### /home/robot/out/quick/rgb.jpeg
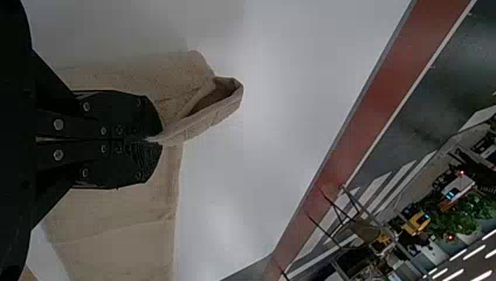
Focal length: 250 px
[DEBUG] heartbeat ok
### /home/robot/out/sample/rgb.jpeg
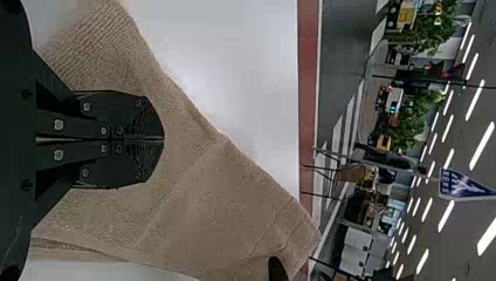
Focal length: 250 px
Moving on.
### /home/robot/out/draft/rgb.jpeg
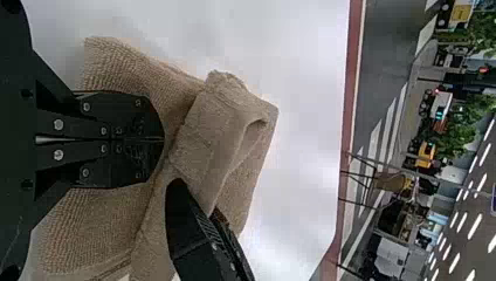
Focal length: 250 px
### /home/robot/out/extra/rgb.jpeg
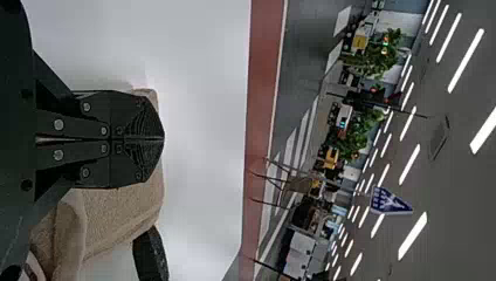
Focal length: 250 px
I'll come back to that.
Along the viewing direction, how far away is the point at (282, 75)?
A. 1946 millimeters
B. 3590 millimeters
B
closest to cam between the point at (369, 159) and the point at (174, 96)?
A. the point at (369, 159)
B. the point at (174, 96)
B
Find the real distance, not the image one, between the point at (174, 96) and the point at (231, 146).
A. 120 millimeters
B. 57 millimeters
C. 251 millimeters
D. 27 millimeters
C
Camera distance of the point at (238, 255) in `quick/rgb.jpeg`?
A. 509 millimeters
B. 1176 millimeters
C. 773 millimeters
C
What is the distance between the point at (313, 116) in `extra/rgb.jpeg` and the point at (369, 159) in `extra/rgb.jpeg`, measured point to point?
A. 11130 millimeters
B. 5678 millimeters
B
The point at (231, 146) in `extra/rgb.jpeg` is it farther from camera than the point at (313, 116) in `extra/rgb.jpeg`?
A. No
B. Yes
A
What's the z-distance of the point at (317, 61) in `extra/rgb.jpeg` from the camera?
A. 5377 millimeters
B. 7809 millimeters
A
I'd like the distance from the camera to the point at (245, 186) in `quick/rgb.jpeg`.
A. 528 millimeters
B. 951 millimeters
A
